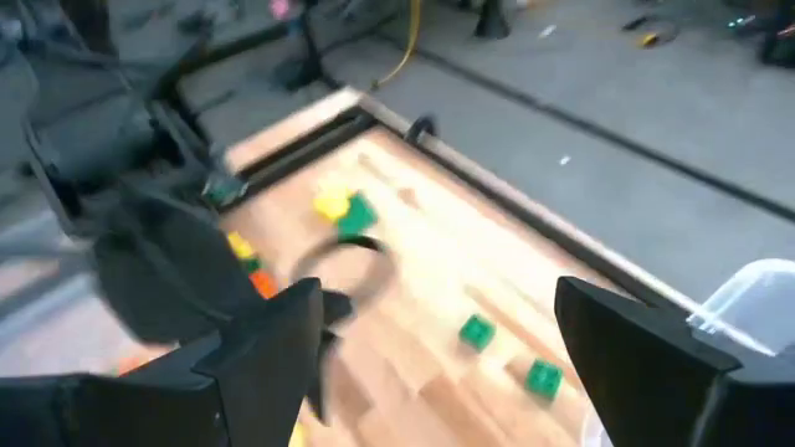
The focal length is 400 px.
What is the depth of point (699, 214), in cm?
160.7
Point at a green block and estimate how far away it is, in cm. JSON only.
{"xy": [476, 334], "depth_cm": 48.1}
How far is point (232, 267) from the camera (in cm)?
19.6
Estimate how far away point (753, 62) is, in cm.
221.4
